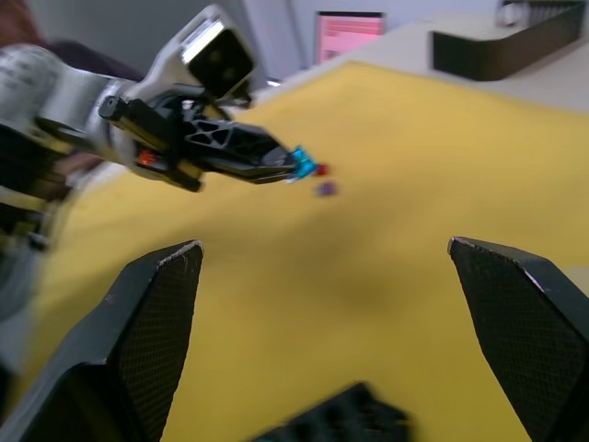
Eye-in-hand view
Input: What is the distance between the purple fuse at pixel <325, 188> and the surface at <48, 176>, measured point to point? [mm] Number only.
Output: 242
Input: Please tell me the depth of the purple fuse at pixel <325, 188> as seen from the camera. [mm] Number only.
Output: 359
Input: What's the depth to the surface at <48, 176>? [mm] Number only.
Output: 295
